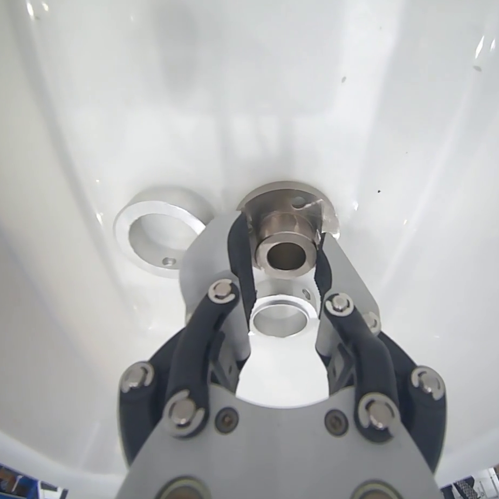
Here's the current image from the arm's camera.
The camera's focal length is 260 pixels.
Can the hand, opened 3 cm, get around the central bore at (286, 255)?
yep

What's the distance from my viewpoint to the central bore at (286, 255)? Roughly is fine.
13 cm

